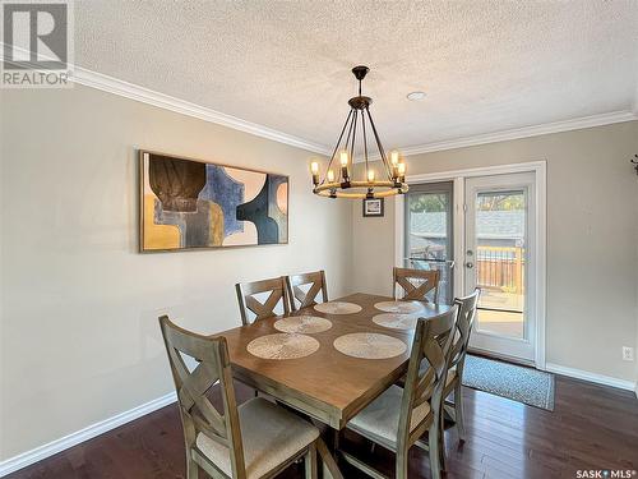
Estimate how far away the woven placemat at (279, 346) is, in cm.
167.2
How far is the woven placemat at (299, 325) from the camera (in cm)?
205.3
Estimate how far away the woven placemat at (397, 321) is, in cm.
212.3
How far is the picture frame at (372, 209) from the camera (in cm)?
420.3
